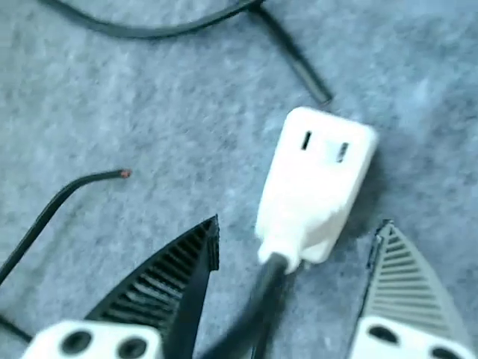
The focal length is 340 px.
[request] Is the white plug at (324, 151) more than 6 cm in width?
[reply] Nope
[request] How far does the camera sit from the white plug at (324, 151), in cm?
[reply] 11
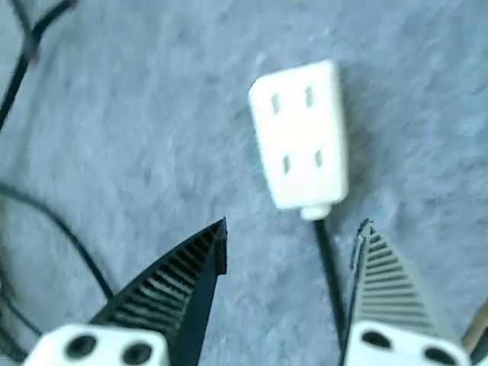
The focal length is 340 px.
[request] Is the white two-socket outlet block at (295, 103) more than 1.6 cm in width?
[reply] Yep
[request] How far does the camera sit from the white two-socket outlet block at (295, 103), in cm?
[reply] 12
